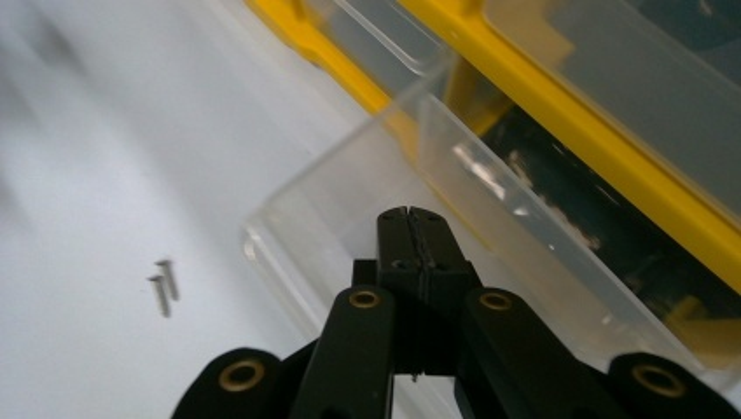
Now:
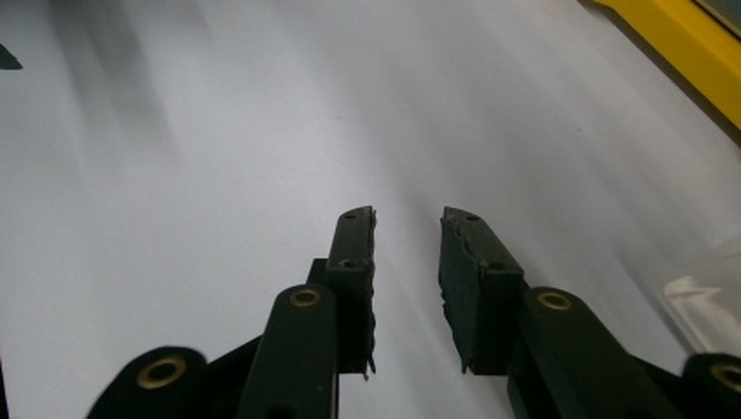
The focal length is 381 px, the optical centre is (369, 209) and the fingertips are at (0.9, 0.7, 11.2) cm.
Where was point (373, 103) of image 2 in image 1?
[168, 159]
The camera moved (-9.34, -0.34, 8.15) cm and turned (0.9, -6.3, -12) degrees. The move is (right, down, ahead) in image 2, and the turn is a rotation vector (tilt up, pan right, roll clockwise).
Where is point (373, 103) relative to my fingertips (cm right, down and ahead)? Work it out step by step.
In image 1: (168, 159)
Lens distortion: small
With the camera's turn undone = (168, 159) rotated by (-0.9, 6.3, 12) degrees = (232, 133)
Parallax in x = 232 − 373 = -141 px
Pixels from centre = 232 − 369 = -137 px
Depth = (focal length × move right − pixels from centre × move ahead) / parallax = (381 × (-9.34) − (-137) × 8.15) / (-141) = (-3558.54 − (-1116.55)) / (-141) = -2441.99 / (-141) = 17.3 cm
Right of the camera = (x − centre x) × depth / focal length = (373 − 369) × 17.3 / 381 = 0.2 cm
Down from the camera = (y − centre y) × depth / focal length = (103 − 209) × 17.3 / 381 = -4.8 cm
From the fingertips = (right, down, depth) − fingertips = (0.2, -4.8, 17.3) − (0.9, 0.7, 11.2) = (-0.7, -5.5, 6.1) cm
Is that point where the fingertips would close? no
